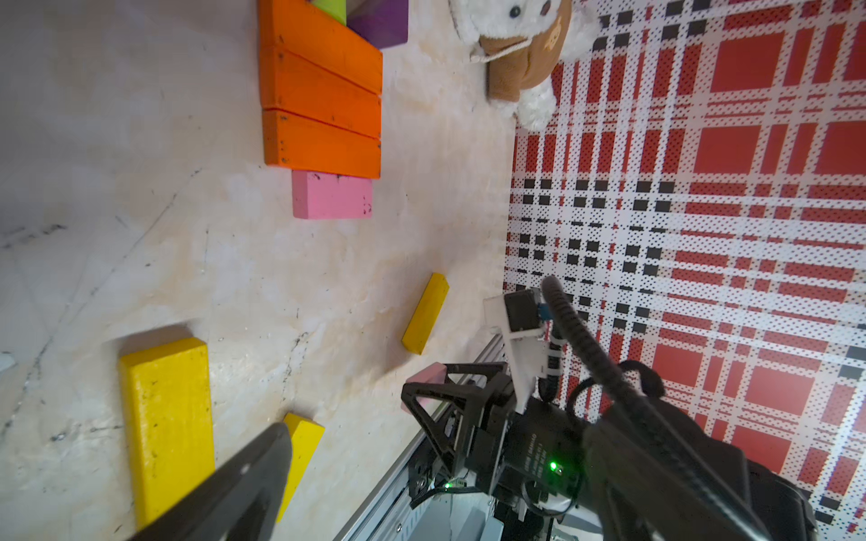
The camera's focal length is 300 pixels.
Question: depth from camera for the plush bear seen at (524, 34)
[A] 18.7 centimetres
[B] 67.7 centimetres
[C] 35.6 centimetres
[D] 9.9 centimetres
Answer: [C] 35.6 centimetres

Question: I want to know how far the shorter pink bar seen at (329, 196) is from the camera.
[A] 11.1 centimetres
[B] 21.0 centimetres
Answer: [B] 21.0 centimetres

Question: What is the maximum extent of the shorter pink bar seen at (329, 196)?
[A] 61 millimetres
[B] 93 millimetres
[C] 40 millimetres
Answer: [A] 61 millimetres

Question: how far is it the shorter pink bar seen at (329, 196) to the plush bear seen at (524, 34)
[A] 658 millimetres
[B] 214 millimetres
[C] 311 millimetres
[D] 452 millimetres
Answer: [C] 311 millimetres

